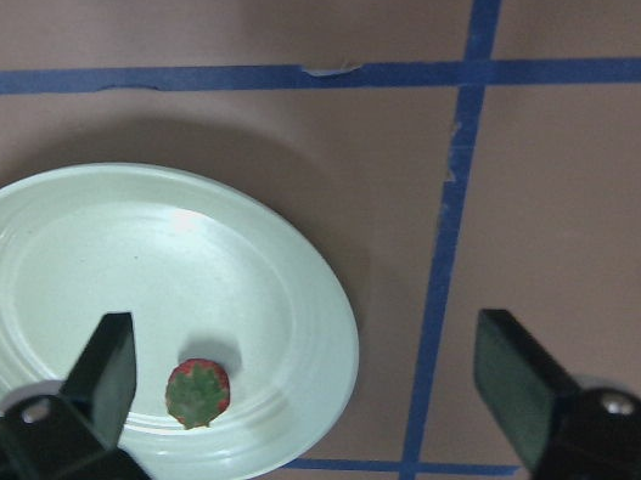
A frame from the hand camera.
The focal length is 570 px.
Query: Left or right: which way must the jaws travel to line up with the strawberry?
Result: Left.
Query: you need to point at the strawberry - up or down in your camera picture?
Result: Down.
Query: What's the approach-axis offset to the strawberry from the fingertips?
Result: About 0.094m.
